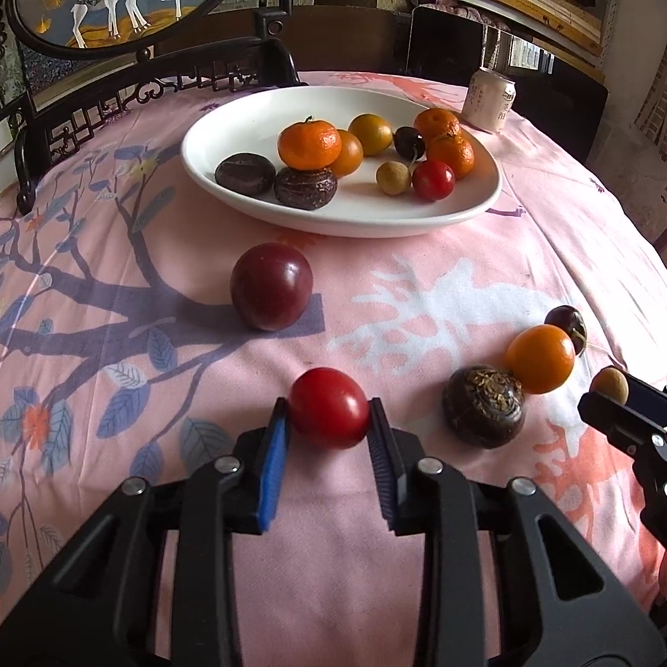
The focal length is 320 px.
1. In pixel coordinates with the origin at the top-left and y increasing downward, which has the larger y value: the red tomato @ (328, 406) or the dark red fruit @ (271, 281)?
The red tomato.
2. In image coordinates where y increases downward, which object has the smaller y value: the red tomato @ (328, 406) or the dark red fruit @ (271, 281)?
The dark red fruit.
